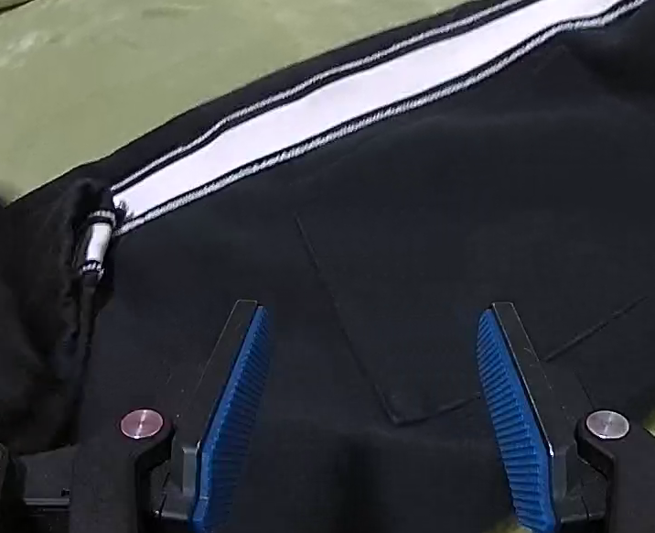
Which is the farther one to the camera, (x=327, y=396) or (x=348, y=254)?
(x=348, y=254)

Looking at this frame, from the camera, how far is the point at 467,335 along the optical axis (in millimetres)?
207

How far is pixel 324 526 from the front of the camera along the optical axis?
0.590 feet

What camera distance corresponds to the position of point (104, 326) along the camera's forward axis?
0.274 m

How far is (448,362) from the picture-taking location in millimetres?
202

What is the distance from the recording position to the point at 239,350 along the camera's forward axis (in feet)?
0.336

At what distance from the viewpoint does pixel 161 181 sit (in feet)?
1.045

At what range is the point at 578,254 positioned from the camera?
20.9cm

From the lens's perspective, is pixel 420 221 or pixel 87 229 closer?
pixel 420 221

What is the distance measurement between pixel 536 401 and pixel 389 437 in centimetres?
11.0

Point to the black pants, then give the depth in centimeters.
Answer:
[455, 209], 24.5 centimeters

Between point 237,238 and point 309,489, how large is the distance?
13.4cm

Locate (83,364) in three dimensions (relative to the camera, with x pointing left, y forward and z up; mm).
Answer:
(119, 258, -51)

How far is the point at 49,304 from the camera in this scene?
272 mm

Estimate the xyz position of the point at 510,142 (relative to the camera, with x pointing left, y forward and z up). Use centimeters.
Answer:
(-8.7, 25.4, 5.8)

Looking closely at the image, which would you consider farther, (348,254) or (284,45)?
(284,45)

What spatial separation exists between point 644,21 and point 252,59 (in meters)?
0.288

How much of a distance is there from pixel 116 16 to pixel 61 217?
36.3cm
